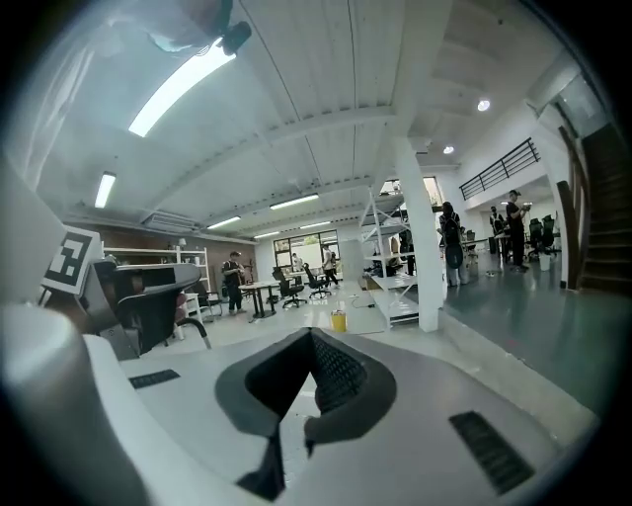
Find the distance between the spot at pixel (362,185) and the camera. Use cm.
321
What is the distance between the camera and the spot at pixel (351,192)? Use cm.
377
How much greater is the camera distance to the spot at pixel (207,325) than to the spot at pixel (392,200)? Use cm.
59
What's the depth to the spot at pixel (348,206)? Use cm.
461
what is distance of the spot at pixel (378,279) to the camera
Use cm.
254
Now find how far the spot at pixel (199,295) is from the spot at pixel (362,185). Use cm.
458
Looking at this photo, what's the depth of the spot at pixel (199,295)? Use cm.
291
